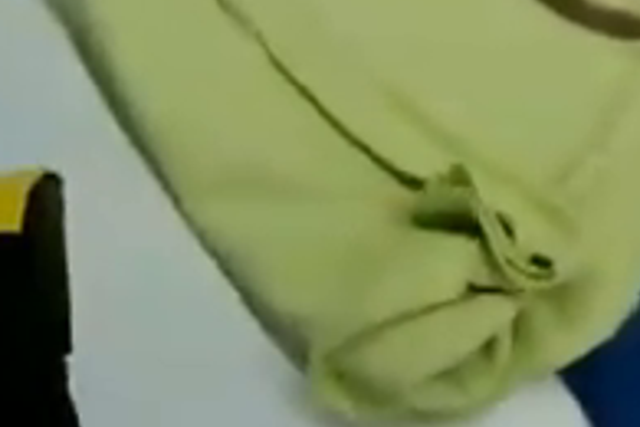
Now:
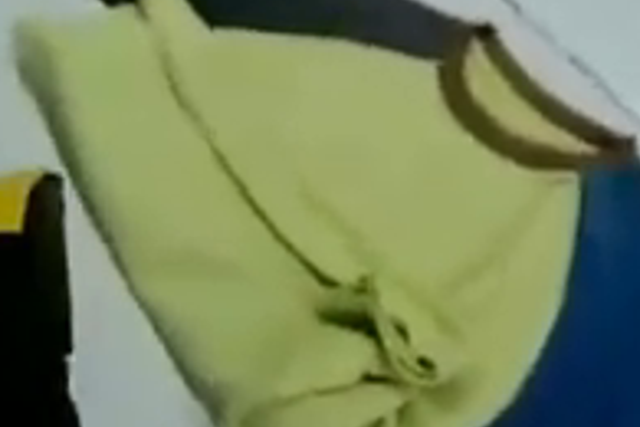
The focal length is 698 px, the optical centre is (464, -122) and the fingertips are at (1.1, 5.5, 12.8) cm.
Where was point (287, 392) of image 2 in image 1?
[380, 316]
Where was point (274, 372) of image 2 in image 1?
[362, 295]
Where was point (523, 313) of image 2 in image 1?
[637, 199]
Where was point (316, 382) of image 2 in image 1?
[414, 300]
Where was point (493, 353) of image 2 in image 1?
[610, 248]
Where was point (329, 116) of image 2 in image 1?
[393, 5]
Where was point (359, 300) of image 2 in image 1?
[456, 194]
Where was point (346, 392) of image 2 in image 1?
[450, 308]
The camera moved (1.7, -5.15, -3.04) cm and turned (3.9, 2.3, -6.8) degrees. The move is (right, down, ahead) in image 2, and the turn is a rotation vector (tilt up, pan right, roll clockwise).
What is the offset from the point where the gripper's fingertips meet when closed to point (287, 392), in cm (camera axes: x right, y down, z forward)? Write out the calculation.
Same point in image 1: (380, 316)
Lens distortion: too large to triangulate
Depth by eye ≈ 21.3 cm
Right of the camera ≈ -7.0 cm
Down from the camera ≈ 20.3 cm
Offset = (right, down, depth) - fingertips = (-7.0, 20.3, 21.3) - (1.1, 5.5, 12.8) = (-8.1, 14.8, 8.5) cm
Between the fingers? no
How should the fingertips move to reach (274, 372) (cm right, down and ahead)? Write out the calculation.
Same point in image 1: (362, 295)
Lens distortion: too large to triangulate
Depth by eye ≈ 22.6 cm
Right of the camera ≈ -7.8 cm
Down from the camera ≈ 20.3 cm
Offset = (right, down, depth) - fingertips = (-7.8, 20.3, 22.6) - (1.1, 5.5, 12.8) = (-8.9, 14.8, 9.8) cm
Between the fingers? no
